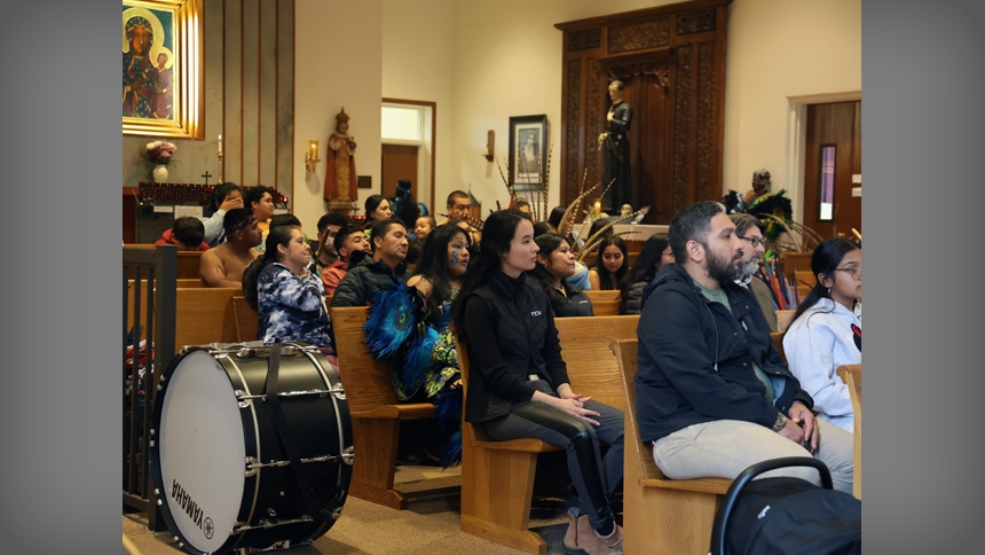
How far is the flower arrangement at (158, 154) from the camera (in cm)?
1078.9
